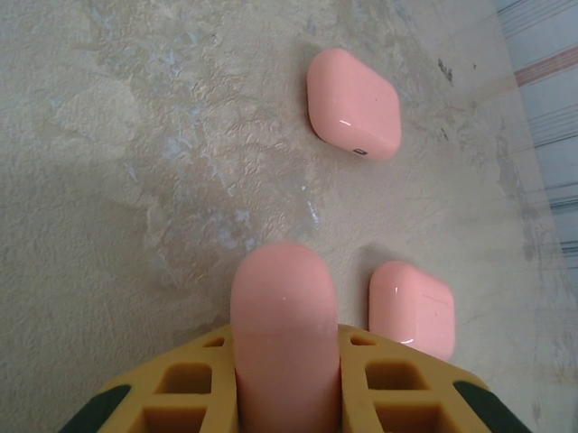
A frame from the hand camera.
Looking at this photo, what's the depth of point x=312, y=400? Round it.
Answer: approx. 6 centimeters
how about point x=152, y=198, is it farther than 14 centimeters from the camera
Answer: nope
Camera-to-point x=61, y=373 range? Round it.
Answer: approx. 8 centimeters
Now find how far point x=432, y=234 is from point x=152, y=198. Round it.
Answer: approx. 18 centimeters
what depth is point x=276, y=320 at
Round it.
Answer: approx. 6 centimeters
